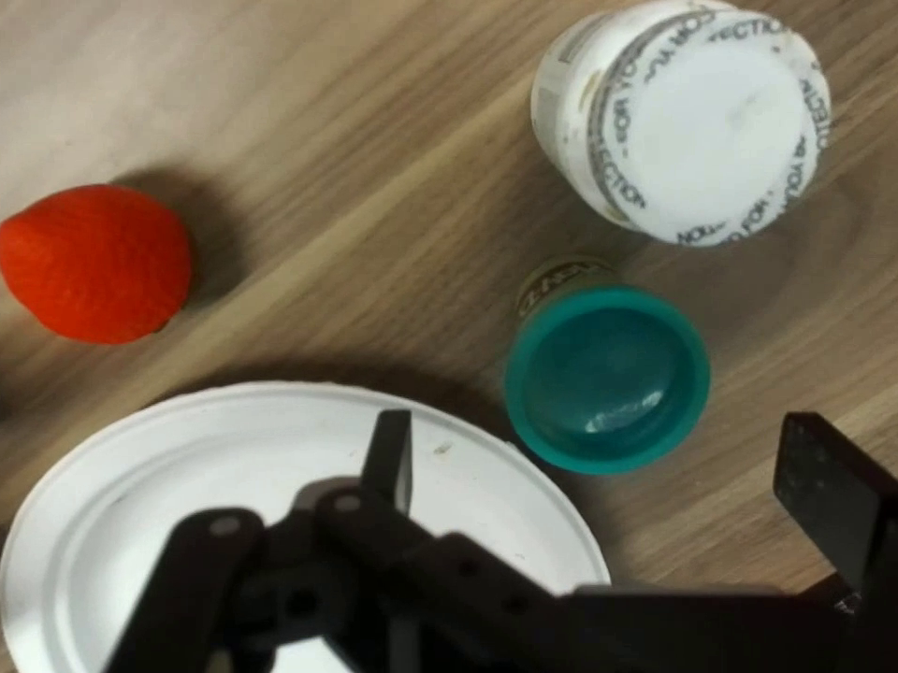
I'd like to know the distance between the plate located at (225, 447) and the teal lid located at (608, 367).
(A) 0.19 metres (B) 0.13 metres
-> B
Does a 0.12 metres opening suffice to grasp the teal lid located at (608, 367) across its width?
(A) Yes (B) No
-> A
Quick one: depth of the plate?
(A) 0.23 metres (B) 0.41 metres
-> A
